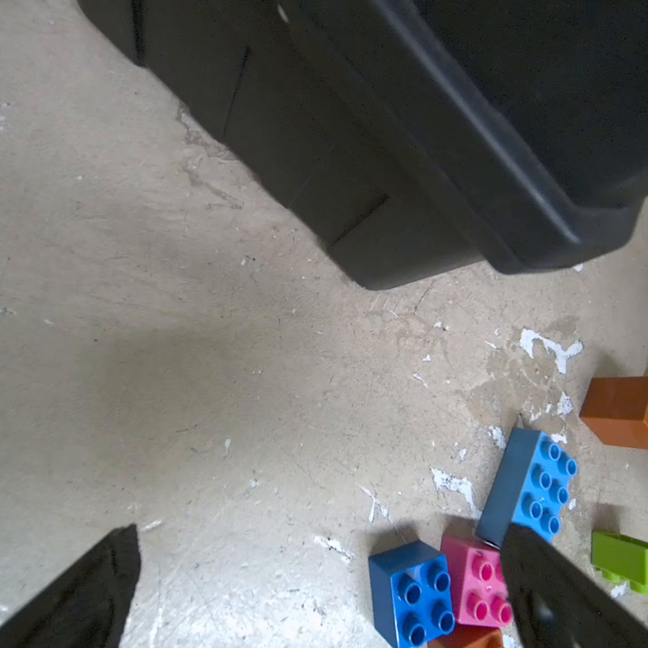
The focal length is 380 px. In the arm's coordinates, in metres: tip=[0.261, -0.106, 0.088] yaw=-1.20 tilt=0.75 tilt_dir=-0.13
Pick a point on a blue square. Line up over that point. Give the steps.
Blue square: at (410, 577)
Where the gripper would land: (250, 489)
Offset right in the image ≈ 0.069 m
Offset up in the image ≈ -0.038 m
Image right, in the arm's axes = (cos(yaw), sin(yaw)) = (cos(-1.20), sin(-1.20)) = (0.362, -0.932)
Image up, in the arm's axes = (-sin(yaw), cos(yaw)) = (0.932, 0.362)
Move = offset right × image right + offset up × image up = 0.069 × (0.362, -0.932) + (-0.038) × (0.932, 0.362) = (-0.010, -0.078) m
Target = tip + move = (0.261, -0.106) + (-0.010, -0.078) = (0.251, -0.184) m
Length of the move = √((-0.010)² + (-0.078)²) = 0.079 m
Lined up before moving (within 0.02 m)? 0.079 ≥ 0.02, so no
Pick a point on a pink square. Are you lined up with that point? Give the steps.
Pink square: at (478, 589)
Where the gripper would land: (250, 489)
Offset right in the image ≈ 0.109 m
Offset up in the image ≈ -0.049 m
Image right, in the arm's axes = (cos(yaw), sin(yaw)) = (cos(-1.20), sin(-1.20)) = (0.362, -0.932)
Image up, in the arm's axes = (-sin(yaw), cos(yaw)) = (0.932, 0.362)
Move = offset right × image right + offset up × image up = 0.109 × (0.362, -0.932) + (-0.049) × (0.932, 0.362) = (-0.006, -0.119) m
Target = tip + move = (0.261, -0.106) + (-0.006, -0.119) = (0.255, -0.225) m
Length of the move = √((-0.006)² + (-0.119)²) = 0.119 m
Lined up (within 0.02 m)? 0.119 ≥ 0.02, so no
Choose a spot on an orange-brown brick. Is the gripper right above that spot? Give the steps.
Orange-brown brick: at (633, 412)
Where the gripper would land: (250, 489)
Offset right in the image ≈ 0.227 m
Offset up in the image ≈ 0.030 m
Image right, in the arm's axes = (cos(yaw), sin(yaw)) = (cos(-1.20), sin(-1.20)) = (0.362, -0.932)
Image up, in the arm's axes = (-sin(yaw), cos(yaw)) = (0.932, 0.362)
Move = offset right × image right + offset up × image up = 0.227 × (0.362, -0.932) + 0.030 × (0.932, 0.362) = (0.110, -0.201) m
Target = tip + move = (0.261, -0.106) + (0.110, -0.201) = (0.371, -0.307) m
Length of the move = √(0.110² + (-0.201)²) = 0.229 m
Lined up (within 0.02 m)? 0.229 ≥ 0.02, so no
